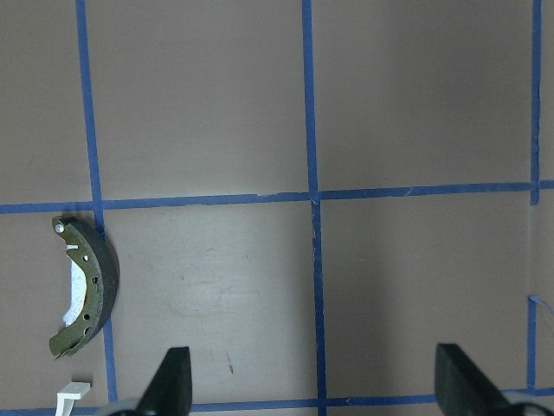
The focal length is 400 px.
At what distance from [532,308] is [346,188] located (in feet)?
0.826

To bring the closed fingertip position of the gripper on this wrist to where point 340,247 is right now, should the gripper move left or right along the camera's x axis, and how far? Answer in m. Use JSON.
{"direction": "right", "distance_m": 0.056}

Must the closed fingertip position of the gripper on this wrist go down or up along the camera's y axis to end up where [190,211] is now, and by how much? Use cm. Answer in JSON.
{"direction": "up", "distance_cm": 5.6}

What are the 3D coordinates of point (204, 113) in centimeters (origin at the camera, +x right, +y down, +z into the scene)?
(-8.1, -10.4, 43.5)

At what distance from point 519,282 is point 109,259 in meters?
0.458

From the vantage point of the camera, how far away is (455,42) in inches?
16.76

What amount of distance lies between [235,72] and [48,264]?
0.300 metres

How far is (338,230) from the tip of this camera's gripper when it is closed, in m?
0.292

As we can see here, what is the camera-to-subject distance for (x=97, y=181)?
44.2 cm

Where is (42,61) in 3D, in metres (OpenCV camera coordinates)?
(-0.255, -0.159, 0.431)

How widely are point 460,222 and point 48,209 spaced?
1.501 feet

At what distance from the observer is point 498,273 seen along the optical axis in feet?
1.471

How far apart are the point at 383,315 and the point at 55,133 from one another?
414mm

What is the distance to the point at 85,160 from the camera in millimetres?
440

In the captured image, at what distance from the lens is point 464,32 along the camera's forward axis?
0.425m

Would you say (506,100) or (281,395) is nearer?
(506,100)

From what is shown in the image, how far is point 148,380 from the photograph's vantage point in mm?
463

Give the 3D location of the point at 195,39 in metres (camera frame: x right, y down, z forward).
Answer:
(-0.090, -0.181, 0.428)

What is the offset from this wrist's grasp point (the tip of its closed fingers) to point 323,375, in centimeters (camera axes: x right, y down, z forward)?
(3.8, 13.3, 30.1)

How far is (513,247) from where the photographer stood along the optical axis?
1.462 ft

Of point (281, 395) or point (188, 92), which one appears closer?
point (188, 92)

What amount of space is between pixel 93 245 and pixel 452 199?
1.282 ft

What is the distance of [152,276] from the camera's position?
452 millimetres

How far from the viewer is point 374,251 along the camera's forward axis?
0.447 metres
